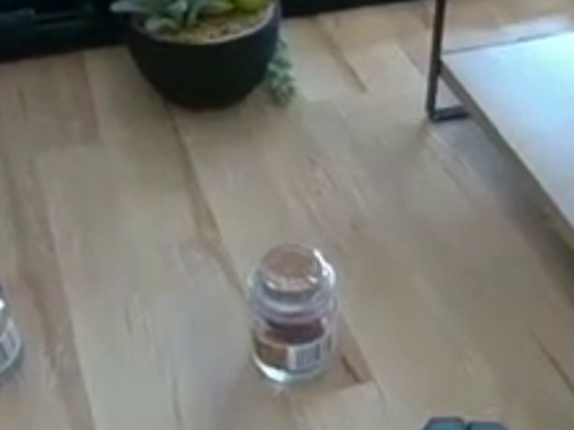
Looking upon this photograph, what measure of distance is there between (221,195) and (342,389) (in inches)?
6.20

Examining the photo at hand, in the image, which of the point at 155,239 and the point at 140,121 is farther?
the point at 140,121

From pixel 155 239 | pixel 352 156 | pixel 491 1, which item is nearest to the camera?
pixel 155 239

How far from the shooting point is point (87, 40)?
2.060 ft

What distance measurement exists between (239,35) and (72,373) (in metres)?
0.230

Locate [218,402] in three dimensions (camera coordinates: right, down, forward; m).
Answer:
(-0.031, 0.089, 0.398)

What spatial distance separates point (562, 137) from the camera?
0.473m

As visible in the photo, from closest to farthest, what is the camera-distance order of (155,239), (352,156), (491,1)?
(155,239) → (352,156) → (491,1)

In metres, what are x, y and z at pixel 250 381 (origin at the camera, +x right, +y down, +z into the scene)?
(-0.017, 0.081, 0.406)

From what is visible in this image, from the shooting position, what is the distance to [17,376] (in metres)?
0.414

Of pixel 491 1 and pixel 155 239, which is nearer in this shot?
pixel 155 239

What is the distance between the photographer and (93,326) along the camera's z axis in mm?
437

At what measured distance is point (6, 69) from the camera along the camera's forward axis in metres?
0.611

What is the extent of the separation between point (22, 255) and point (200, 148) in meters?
0.129

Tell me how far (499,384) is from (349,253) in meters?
0.116

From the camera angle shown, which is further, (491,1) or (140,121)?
(491,1)

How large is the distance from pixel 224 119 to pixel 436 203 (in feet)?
0.504

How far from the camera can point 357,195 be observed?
50.8 centimetres

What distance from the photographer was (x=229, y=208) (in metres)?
0.502

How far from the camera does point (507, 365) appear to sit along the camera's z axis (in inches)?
16.07

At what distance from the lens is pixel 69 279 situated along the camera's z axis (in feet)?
1.513

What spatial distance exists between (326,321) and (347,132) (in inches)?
7.65

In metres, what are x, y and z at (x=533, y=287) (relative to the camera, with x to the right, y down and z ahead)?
(0.135, 0.039, 0.448)
